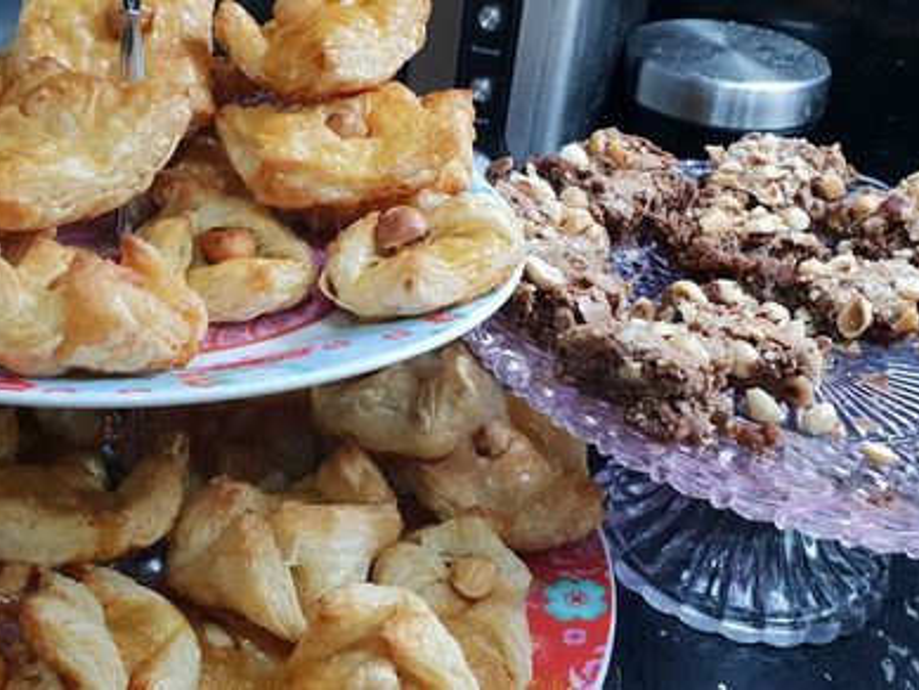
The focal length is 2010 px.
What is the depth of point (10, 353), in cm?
51.3
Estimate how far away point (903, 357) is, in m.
0.73
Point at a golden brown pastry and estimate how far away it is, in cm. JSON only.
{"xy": [17, 506], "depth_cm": 56.8}
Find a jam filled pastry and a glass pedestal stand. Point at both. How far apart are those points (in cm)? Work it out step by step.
Jam filled pastry: at (50, 147), depth: about 54.2 cm
Glass pedestal stand: at (735, 568), depth: about 70.5 cm
Difference across the image: about 24.5 cm
Depth difference = 70.5 - 54.2 = 16.3 cm
Distance = sqrt(difference across the image^2 + depth difference^2) = sqrt(24.5^2 + 16.3^2) = 29.4 cm
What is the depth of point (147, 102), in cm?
55.1
